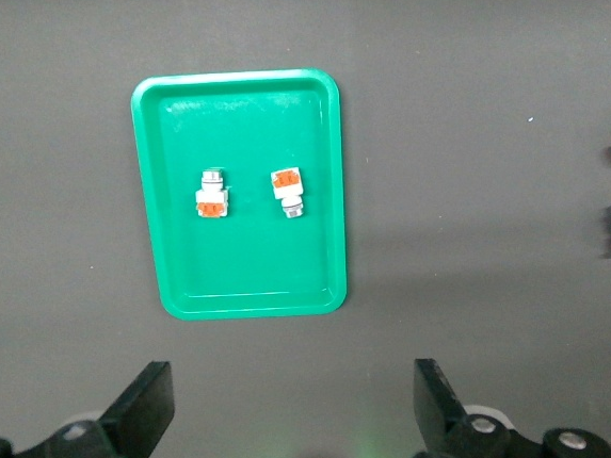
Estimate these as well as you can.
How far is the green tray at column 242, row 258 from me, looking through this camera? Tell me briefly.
Somewhere near 0.602 m.
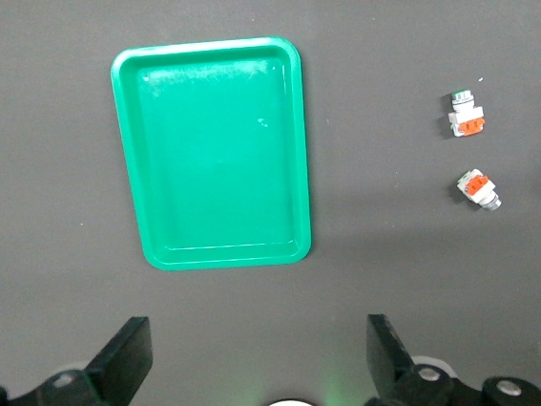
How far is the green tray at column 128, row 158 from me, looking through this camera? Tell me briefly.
Somewhere near 0.547 m.
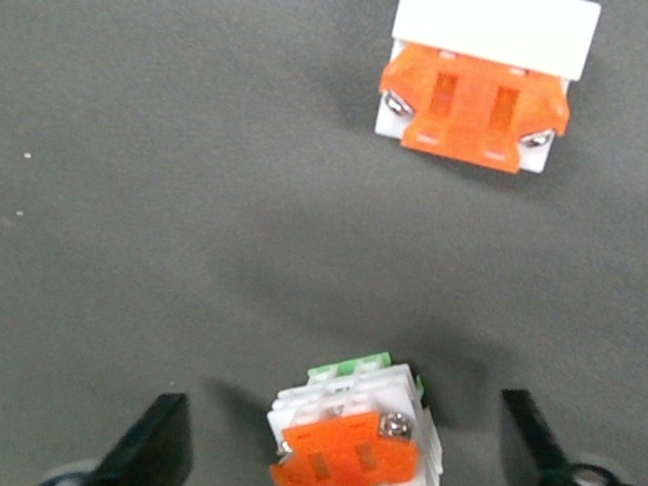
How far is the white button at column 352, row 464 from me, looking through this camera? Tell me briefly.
Somewhere near 0.137 m.
